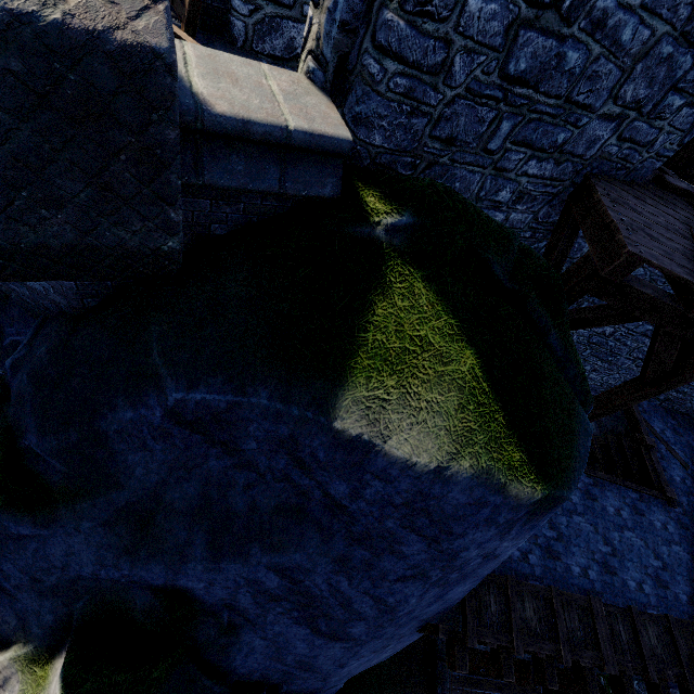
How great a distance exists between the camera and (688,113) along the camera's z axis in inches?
165

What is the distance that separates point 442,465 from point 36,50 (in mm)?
3577

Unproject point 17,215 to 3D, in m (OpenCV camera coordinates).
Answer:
(-1.84, -0.74, 1.94)

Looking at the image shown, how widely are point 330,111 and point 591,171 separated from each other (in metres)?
3.73

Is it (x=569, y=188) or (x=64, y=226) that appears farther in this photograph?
(x=569, y=188)

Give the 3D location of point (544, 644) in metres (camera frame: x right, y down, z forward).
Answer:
(3.48, 5.23, 6.10)

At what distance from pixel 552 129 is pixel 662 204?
2.71 metres

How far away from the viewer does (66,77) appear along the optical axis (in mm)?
1525

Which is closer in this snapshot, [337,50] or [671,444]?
[337,50]

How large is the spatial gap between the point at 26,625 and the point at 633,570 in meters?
11.1

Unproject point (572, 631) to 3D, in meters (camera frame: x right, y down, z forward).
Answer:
(4.17, 5.27, 6.43)

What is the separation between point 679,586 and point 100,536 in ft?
37.7

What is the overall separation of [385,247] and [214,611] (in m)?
5.18

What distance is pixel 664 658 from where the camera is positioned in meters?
6.79

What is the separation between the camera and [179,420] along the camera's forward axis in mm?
3324

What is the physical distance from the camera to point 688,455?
34.7ft

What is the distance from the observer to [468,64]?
2834 mm

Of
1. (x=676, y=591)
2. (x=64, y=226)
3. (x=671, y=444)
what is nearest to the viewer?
(x=64, y=226)

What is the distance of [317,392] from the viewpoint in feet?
10.3

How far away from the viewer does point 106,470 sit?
362cm

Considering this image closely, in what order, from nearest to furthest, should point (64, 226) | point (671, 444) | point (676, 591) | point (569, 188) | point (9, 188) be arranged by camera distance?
point (9, 188) < point (64, 226) < point (569, 188) < point (676, 591) < point (671, 444)

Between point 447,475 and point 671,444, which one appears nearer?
point 447,475

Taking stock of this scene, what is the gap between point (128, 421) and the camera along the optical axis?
3375 millimetres
